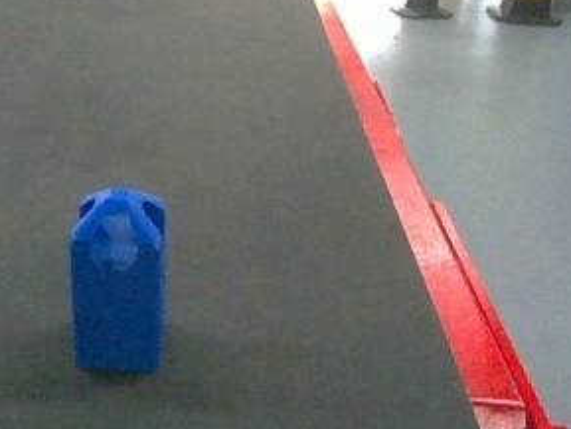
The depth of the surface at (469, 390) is 17.3in.
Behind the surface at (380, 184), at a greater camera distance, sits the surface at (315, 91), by 7.0in.
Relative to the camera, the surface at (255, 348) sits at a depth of 17.4in.
